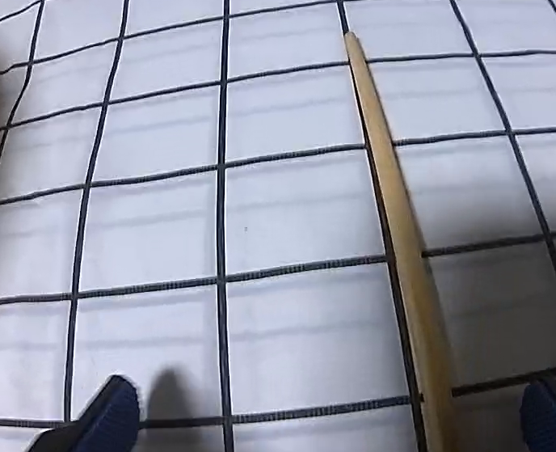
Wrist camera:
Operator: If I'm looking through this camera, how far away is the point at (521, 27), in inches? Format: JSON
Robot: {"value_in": 6.8}
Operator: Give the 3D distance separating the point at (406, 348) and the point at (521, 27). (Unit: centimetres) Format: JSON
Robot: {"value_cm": 14.0}
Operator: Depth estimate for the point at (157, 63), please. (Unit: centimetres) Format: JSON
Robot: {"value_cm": 18.7}
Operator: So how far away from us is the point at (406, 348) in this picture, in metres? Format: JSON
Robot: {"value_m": 0.120}
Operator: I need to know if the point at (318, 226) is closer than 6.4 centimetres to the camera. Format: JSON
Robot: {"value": false}
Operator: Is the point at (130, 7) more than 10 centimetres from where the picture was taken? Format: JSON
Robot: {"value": true}
